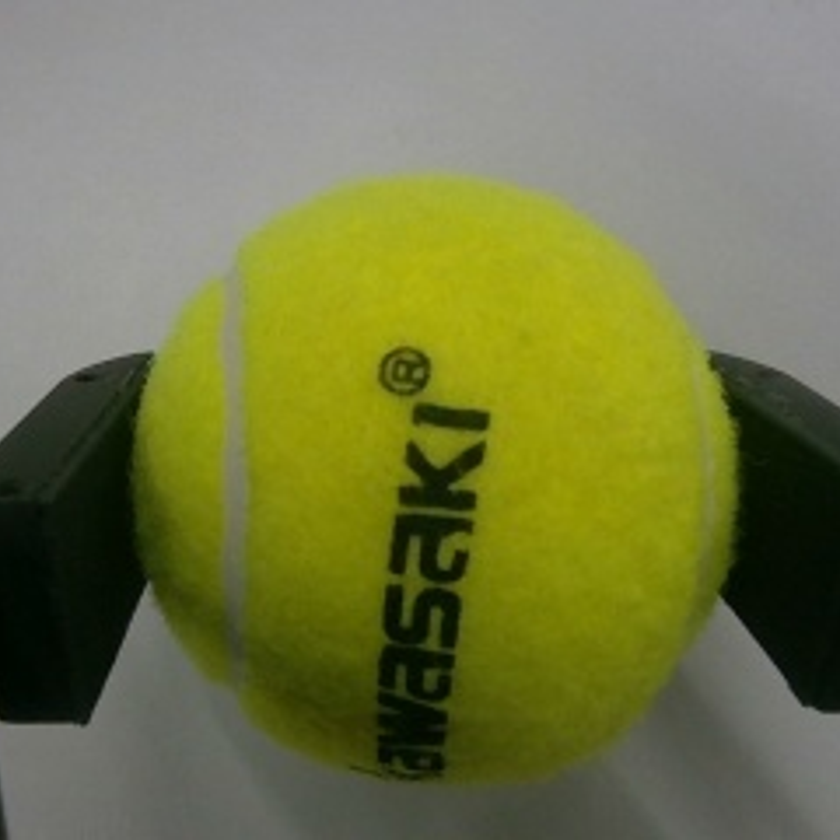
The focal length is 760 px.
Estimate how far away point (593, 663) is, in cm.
7.0
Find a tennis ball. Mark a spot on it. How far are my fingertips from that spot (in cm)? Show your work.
Where the fingertips would meet: at (422, 478), depth: about 11.2 cm
Tennis ball: at (432, 460), depth: about 6.7 cm
Ahead = object depth - fingertip depth = 6.7 - 11.2 = -4.5 cm
Right of the fingertips: about -0.3 cm
Down from the fingertips: about -0.5 cm
Distance = sqrt(ahead^2 + right^2 + down^2) = sqrt((-4.5)^2 + (-0.3)^2 + (-0.5)^2) = 4.5 cm
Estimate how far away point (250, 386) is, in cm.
7.1
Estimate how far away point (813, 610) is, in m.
0.077
